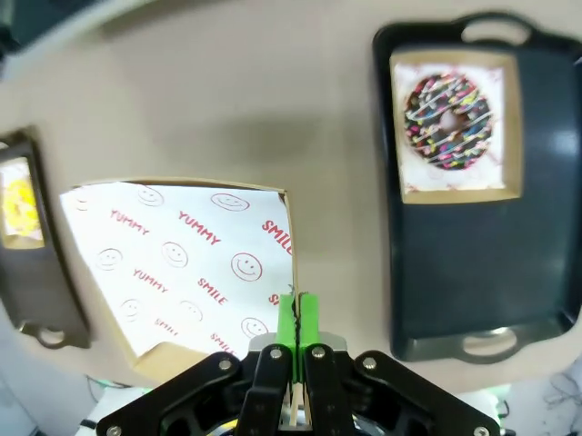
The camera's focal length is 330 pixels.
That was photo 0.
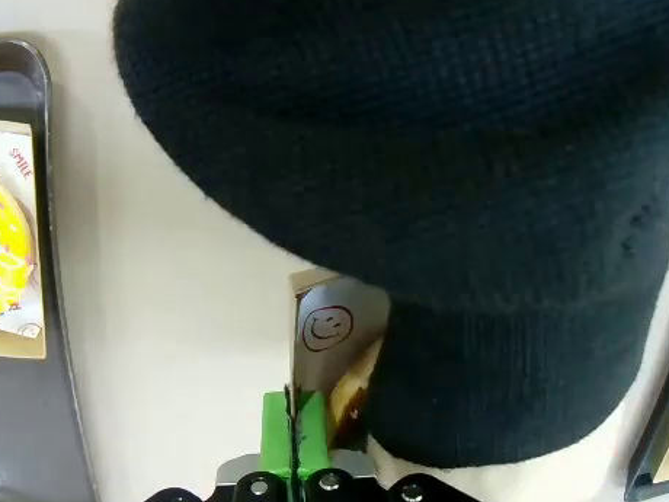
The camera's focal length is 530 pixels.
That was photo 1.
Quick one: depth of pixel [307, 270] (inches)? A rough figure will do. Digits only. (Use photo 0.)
15
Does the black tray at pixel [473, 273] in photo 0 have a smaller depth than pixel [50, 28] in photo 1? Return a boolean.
false
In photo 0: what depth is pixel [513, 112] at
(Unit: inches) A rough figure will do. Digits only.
10
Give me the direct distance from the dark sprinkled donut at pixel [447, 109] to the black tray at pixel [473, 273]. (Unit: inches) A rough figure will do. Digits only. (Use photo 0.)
8
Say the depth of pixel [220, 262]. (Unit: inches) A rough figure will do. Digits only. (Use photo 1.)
13
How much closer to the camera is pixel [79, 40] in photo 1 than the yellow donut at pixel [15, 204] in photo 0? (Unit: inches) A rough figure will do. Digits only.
5
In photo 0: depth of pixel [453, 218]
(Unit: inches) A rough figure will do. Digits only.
13
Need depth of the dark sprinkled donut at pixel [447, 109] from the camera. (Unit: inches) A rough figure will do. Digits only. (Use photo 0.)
10
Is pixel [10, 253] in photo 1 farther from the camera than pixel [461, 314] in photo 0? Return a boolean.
false
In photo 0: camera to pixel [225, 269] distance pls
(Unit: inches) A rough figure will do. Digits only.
6
